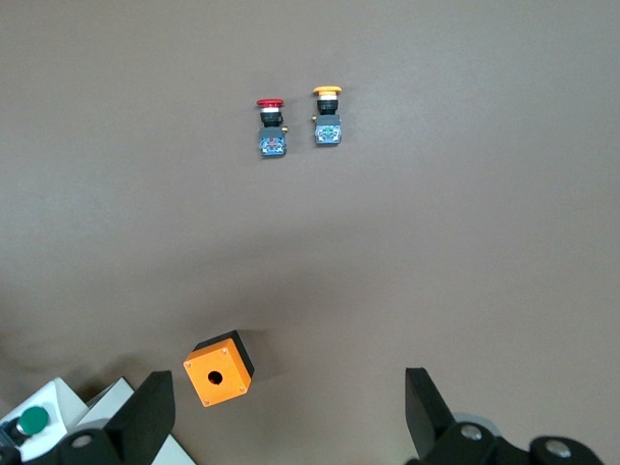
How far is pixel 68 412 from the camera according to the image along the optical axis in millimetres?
539

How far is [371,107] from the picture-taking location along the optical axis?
0.560 meters

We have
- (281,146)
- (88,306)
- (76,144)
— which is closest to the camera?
(281,146)

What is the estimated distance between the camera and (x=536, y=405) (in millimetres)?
622

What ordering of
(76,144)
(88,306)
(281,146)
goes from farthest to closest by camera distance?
(88,306), (76,144), (281,146)

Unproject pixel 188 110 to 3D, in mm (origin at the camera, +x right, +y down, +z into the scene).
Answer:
(-177, -177, 575)

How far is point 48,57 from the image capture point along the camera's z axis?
0.573 meters

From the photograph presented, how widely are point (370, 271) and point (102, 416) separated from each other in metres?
0.440

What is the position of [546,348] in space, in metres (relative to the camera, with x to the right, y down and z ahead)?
(0.369, 0.181, 0.605)

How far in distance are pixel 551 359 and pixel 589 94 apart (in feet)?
1.306

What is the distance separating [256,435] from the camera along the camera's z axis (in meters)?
0.659

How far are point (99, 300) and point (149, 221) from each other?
0.157 m

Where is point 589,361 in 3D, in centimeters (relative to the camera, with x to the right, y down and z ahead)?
(43.8, 20.2, 60.5)

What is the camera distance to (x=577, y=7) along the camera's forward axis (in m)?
0.522

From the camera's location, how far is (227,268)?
612mm

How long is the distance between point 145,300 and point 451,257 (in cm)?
48.1

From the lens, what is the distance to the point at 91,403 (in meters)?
0.617

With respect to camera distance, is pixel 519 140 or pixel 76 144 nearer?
pixel 519 140

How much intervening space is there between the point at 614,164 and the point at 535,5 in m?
0.249

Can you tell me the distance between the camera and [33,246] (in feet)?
2.043

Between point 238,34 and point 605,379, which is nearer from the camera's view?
point 238,34

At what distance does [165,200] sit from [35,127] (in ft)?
0.727
